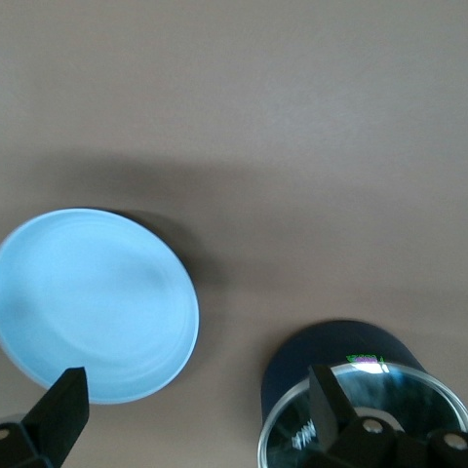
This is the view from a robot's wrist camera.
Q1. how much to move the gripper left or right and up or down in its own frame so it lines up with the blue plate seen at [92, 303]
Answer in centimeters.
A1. Aligning the claw with the blue plate seen at [92, 303] in the tool frame takes 11.7 cm to the left and 3.1 cm down.

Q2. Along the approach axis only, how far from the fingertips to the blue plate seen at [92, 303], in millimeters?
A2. The blue plate seen at [92, 303] is 206 mm ahead.

